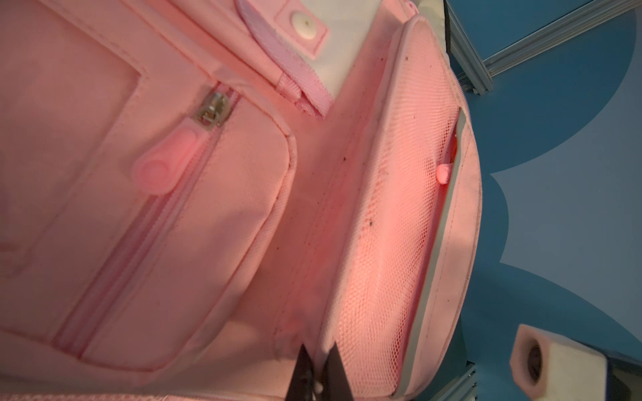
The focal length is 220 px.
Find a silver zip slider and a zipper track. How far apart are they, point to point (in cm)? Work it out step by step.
Silver zip slider: pixel (212, 114), depth ≈ 8.0 cm
Zipper track: pixel (134, 251), depth ≈ 7.3 cm
Difference in the image plane ≈ 4.9 cm
Depth difference = 8.0 − 7.3 = 0.7 cm
Straight-line distance = √(difference in the image plane² + depth difference²) = √(4.9² + 0.7²) = 4.9 cm
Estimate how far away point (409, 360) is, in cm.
14.4
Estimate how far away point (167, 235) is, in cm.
7.6
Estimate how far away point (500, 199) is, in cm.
51.7
